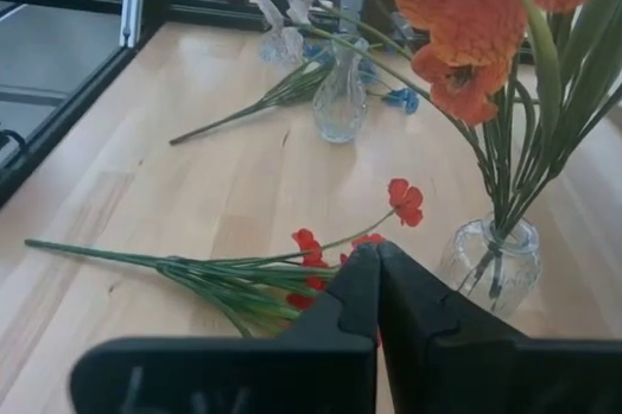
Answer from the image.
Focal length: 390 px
**Question:** When a scanner sweeps this picture from top to bottom, does it reach the bloom near (407, 198) earlier than the vase near (489, 267)?
a: yes
b: no
**Answer:** a

**Question:** If the vase near (489, 267) is the target, which direction of camera turn would worsen the aim, left or right?
a: right
b: left
**Answer:** b

